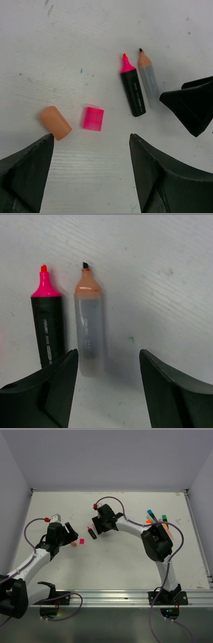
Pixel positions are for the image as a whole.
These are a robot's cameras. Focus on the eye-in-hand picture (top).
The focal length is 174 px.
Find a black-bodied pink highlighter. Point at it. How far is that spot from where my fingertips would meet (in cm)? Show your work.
Where the fingertips would meet: at (94, 136), depth ≈ 14.8 cm
Black-bodied pink highlighter: at (133, 91), depth ≈ 26.5 cm
Ahead = object depth − fingertip depth = 26.5 − 14.8 = 11.7 cm
Right of the fingertips ≈ 5.4 cm
Down from the fingertips ≈ -5.0 cm
Straight-line distance = √(ahead² + right² + down²) = √(11.7² + 5.4² + (-5.0)²) = 13.8 cm
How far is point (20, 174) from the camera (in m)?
0.084
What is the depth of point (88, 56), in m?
0.245
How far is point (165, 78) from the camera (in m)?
0.314
